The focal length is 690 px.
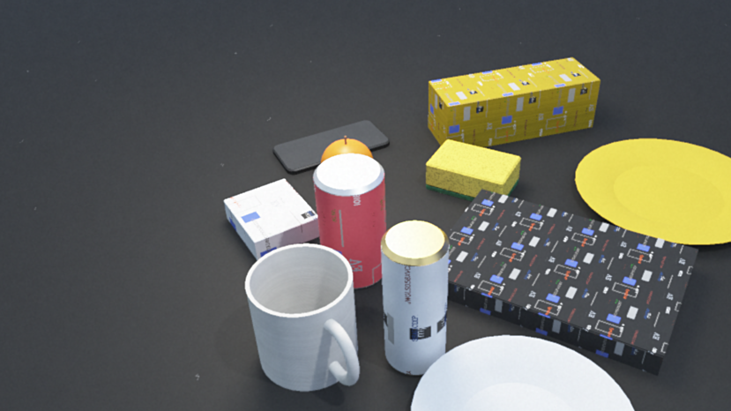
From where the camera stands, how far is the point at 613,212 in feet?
2.462

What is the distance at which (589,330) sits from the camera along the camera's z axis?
60.0 centimetres

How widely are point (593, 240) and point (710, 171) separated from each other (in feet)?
0.720

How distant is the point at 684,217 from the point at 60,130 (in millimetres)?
819

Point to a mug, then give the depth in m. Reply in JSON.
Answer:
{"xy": [304, 336], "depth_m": 0.550}

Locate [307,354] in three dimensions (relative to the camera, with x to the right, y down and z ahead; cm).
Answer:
(-4.8, 12.1, 56.2)

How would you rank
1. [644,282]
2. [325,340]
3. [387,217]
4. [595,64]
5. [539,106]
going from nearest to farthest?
[325,340], [644,282], [387,217], [539,106], [595,64]

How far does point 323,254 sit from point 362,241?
0.056 metres

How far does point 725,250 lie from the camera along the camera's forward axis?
71.0 centimetres

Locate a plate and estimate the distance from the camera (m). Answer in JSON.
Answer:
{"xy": [667, 190], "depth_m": 0.790}

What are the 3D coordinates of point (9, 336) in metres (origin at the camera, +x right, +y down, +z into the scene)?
(-0.342, 0.126, 0.656)

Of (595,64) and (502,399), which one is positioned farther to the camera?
(595,64)

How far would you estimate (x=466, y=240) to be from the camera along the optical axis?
70.4 cm

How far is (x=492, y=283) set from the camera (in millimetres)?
652

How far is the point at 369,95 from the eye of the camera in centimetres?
101.6

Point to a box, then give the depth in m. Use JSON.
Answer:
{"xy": [272, 218], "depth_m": 0.744}

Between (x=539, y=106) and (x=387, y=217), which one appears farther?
(x=539, y=106)

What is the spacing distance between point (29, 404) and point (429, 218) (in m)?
0.436

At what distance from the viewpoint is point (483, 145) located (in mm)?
886

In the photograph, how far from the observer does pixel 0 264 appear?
0.744 meters
